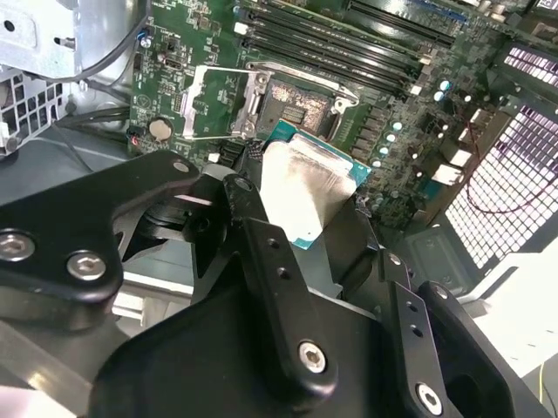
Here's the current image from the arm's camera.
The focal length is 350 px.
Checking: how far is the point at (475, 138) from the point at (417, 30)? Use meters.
0.109m

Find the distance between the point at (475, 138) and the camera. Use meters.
0.304m

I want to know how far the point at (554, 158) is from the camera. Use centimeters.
22.9cm

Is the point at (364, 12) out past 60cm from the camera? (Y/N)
N

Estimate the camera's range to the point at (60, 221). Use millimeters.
66mm

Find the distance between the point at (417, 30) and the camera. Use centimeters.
26.4cm

